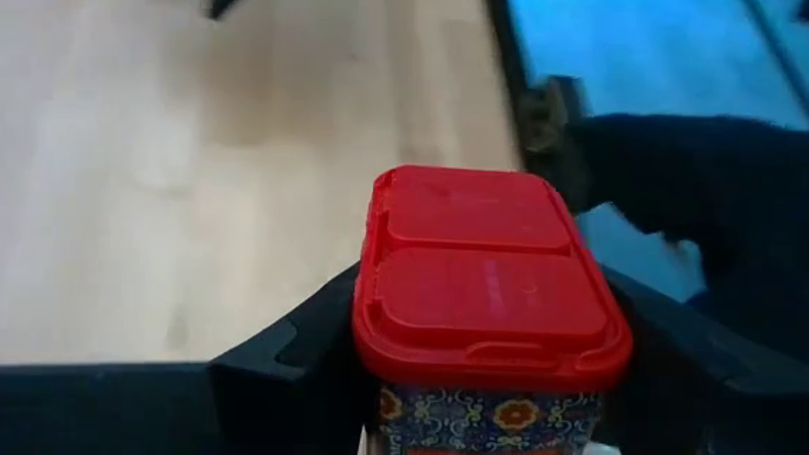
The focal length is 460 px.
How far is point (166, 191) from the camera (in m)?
0.298
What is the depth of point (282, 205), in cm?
30.9
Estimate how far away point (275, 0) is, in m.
0.384
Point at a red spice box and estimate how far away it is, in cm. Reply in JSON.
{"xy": [493, 334], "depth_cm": 7.1}
